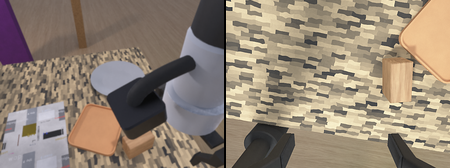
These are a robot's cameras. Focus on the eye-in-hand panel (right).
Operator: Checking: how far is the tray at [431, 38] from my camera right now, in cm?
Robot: 37.7 cm
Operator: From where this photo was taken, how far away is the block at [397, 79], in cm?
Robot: 33.8 cm
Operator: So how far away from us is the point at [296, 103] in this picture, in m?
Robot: 0.427 m
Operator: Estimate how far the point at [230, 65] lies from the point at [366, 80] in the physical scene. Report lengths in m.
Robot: 0.328 m
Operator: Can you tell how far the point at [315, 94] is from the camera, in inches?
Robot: 16.5 in
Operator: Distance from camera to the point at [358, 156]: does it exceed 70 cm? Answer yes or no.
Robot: yes
